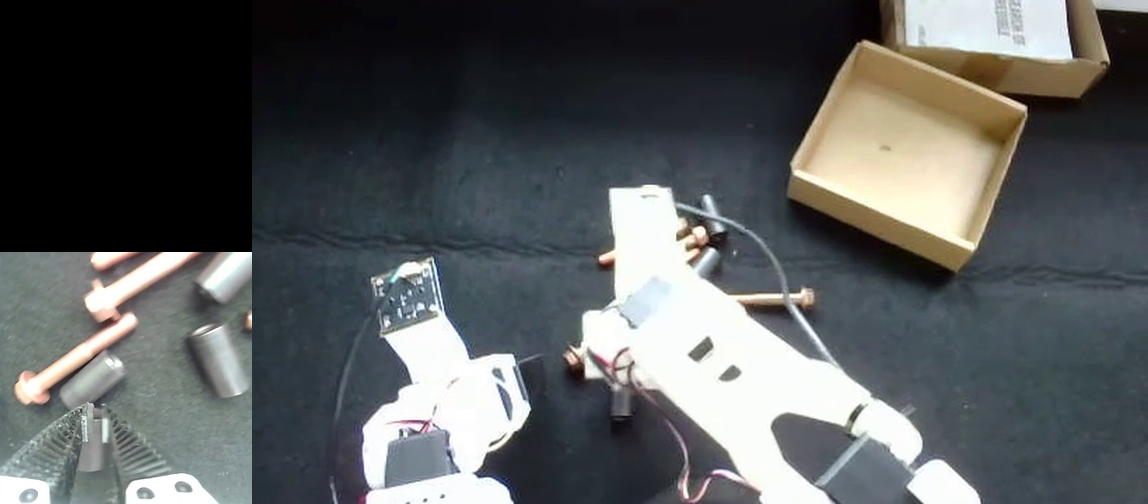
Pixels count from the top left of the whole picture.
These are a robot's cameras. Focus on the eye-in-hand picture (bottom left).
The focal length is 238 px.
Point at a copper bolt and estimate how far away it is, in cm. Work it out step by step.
Location: (76, 357)
Opposite edges: (16, 397), (123, 336)
Span in the image = √((123 − 16)² + (397 − 336)²) = 123 px
True span ≈ 7.3 cm
Distance from the camera = focal length × true span / span in the image = 238 × 7.3 / 123 = 14.1 cm
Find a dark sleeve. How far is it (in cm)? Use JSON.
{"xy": [92, 451], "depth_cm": 13.3}
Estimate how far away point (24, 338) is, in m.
0.14
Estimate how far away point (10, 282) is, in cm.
13.5
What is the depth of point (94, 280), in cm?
12.7
